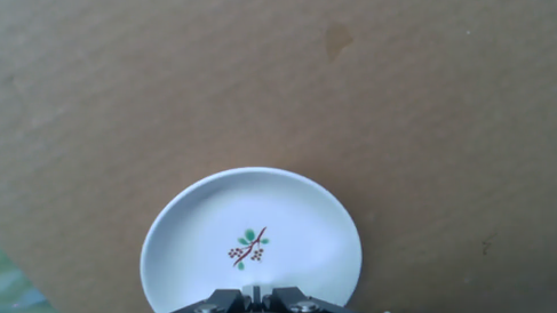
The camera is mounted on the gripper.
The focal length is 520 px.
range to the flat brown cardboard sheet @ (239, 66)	21.9 cm
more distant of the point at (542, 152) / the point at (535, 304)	The point at (535, 304)
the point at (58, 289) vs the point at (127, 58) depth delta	4.6 cm
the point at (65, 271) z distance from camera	25.4 cm
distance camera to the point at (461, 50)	22.6 cm
